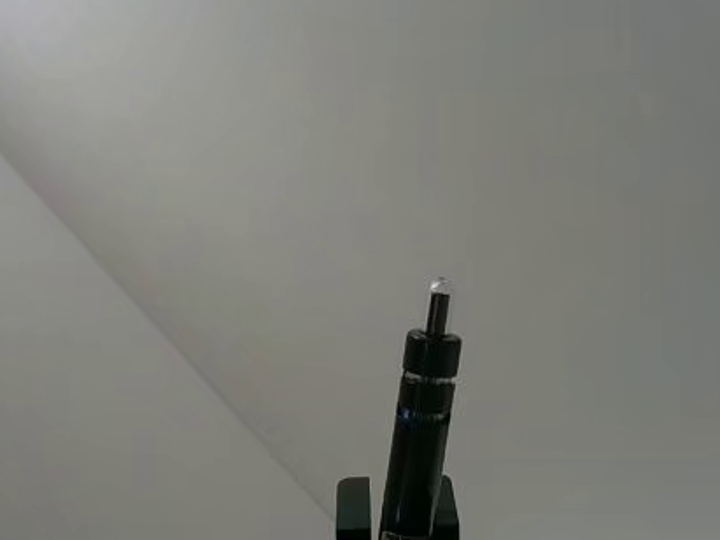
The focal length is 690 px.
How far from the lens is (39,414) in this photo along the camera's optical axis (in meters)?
0.782

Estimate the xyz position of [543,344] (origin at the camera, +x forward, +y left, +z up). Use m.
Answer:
(0.391, -0.105, -0.043)

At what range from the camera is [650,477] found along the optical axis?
0.396 meters

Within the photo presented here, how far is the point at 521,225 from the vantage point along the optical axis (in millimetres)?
349

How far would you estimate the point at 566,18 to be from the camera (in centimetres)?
26.7

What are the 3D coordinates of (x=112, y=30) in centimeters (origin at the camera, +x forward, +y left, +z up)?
(50.0, 17.6, 17.1)

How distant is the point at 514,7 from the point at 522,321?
0.178 m

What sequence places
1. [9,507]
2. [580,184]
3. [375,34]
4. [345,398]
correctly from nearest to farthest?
[580,184]
[375,34]
[345,398]
[9,507]

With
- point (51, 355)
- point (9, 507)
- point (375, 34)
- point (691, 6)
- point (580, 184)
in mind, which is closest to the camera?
point (691, 6)

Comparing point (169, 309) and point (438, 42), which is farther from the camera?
point (169, 309)

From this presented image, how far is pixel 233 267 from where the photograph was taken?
603mm

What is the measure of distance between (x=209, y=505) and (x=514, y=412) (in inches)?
20.16

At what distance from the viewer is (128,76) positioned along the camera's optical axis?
52.5 cm

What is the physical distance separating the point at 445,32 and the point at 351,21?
0.186 feet

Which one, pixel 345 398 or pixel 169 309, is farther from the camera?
pixel 169 309

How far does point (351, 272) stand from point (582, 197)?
0.204 metres

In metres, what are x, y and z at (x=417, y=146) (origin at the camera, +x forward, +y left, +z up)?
(0.366, -0.031, 0.065)

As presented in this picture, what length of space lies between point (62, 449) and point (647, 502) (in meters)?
0.633

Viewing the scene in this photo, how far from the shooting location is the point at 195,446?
0.846 meters

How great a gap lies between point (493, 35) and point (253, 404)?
597 millimetres

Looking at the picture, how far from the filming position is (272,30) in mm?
388

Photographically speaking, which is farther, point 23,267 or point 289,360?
point 23,267

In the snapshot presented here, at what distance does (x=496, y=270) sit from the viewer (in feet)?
1.250
